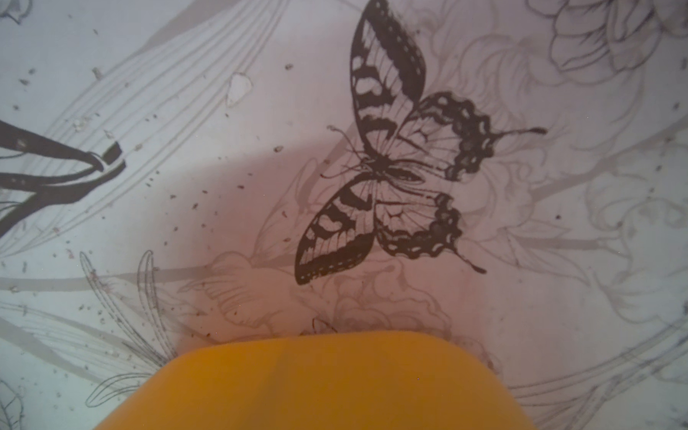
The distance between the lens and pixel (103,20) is 8.4 cm.
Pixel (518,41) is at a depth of 8.0 cm.
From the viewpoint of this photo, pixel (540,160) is 8.6 cm away.
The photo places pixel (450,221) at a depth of 9.1 cm.
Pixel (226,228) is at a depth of 9.6 cm.
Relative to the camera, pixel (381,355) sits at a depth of 8.5 cm.
